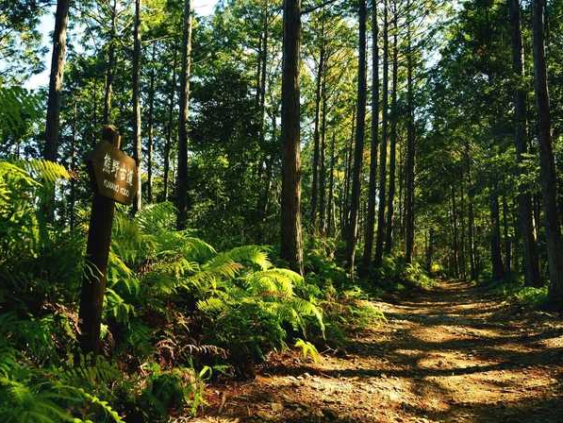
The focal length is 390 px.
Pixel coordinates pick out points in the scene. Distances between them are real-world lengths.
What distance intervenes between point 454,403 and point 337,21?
18.1 metres

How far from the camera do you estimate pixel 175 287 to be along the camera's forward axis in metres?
4.15

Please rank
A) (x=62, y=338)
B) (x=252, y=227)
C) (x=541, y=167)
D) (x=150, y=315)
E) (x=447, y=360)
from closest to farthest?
1. (x=62, y=338)
2. (x=150, y=315)
3. (x=447, y=360)
4. (x=541, y=167)
5. (x=252, y=227)

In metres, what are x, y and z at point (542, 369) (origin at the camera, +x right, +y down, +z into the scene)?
(3.42, 2.07, 5.18)

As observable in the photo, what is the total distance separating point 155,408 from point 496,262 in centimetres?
2204

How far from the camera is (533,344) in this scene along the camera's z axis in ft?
21.8

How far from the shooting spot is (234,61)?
2126 centimetres

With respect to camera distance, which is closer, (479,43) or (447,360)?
(447,360)

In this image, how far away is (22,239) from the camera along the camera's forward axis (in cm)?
278

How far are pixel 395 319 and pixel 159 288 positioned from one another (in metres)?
6.66

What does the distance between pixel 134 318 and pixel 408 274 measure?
17564 millimetres

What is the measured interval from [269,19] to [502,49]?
10.9 meters

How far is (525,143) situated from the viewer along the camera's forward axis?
43.8 ft

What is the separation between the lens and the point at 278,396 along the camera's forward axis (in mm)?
3721

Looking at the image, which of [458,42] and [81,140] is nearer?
[458,42]

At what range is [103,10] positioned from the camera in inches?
636

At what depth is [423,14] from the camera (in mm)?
17290

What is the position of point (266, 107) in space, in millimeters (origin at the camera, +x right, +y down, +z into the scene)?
(-769, -5258, 19789)

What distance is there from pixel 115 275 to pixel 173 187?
21.9 m

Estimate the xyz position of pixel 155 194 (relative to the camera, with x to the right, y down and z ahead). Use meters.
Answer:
(-9.21, -1.20, 28.44)

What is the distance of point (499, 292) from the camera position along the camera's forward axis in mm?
15004

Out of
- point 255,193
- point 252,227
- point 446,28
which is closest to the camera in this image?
point 252,227

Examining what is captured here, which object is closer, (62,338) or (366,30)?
(62,338)
